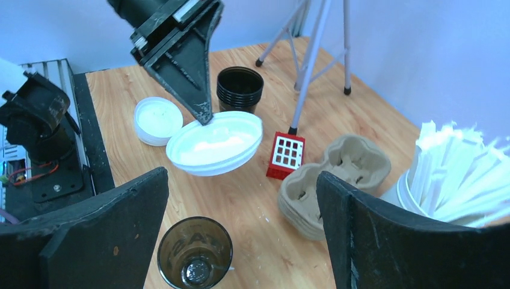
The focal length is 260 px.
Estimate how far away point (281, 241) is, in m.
0.426
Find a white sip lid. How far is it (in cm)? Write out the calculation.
Position in the image: (209, 149)
Edges: (170, 160), (262, 128)
Size in pixels = √((262 - 170)² + (160 - 128)²) = 97 px
Real size ≈ 8.7 cm
Depth = focal length · real size / size in pixels = 260 · 8.7 / 97 = 23.3 cm
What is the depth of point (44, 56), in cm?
62.7
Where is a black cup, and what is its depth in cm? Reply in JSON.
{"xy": [195, 252], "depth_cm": 38.0}
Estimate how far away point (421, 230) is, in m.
0.061
